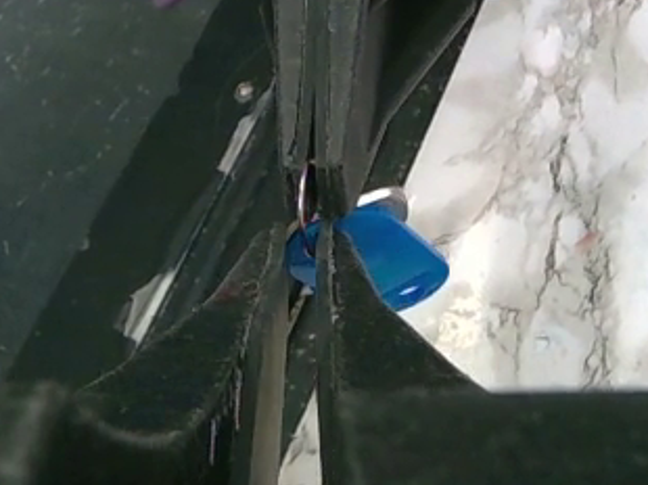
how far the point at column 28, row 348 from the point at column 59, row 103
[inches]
6.0 in.

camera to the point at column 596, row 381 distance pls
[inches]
13.3 in.

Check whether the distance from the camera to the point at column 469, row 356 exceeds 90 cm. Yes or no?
No.

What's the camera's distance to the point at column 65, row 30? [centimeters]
51.7 cm.

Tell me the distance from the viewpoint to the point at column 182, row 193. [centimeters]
43.6 cm.

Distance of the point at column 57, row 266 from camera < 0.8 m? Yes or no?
Yes.

